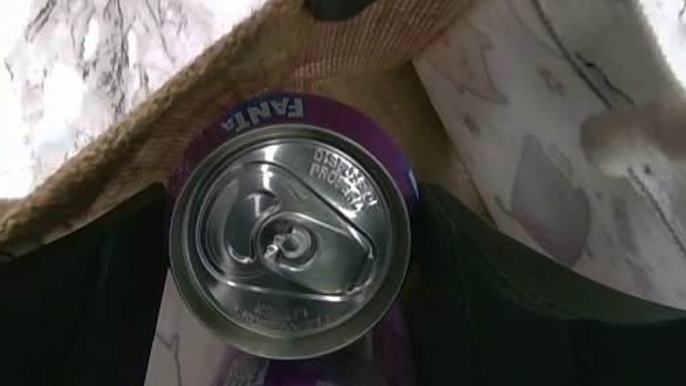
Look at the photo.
For a two-finger grasp, how wide is the can at [292, 193]?
(A) 10cm
(B) 7cm
(C) 14cm
(D) 5cm
Answer: (D) 5cm
Distance of the canvas bag at [380, 78] relative to the can at [292, 193]?
(A) 13cm
(B) 9cm
(C) 18cm
Answer: (A) 13cm
which is nearer, the canvas bag at [380, 78] or the can at [292, 193]
(A) the canvas bag
(B) the can
Answer: (B) the can
